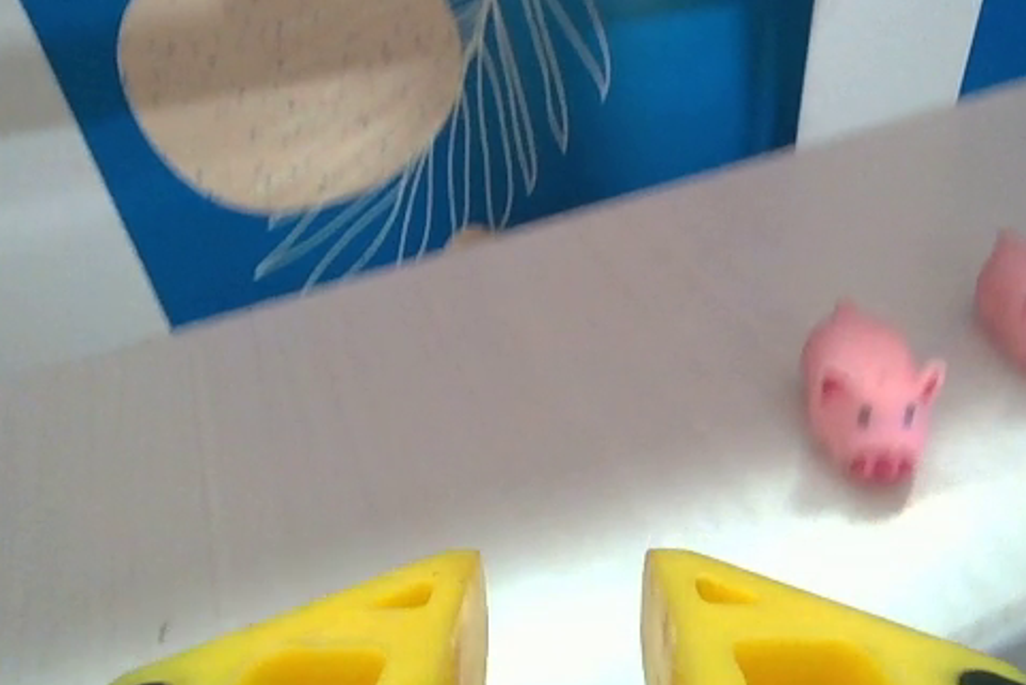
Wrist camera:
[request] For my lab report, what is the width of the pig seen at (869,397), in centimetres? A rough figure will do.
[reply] 4 cm.
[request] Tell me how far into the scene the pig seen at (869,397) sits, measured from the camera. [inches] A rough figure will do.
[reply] 8 in.
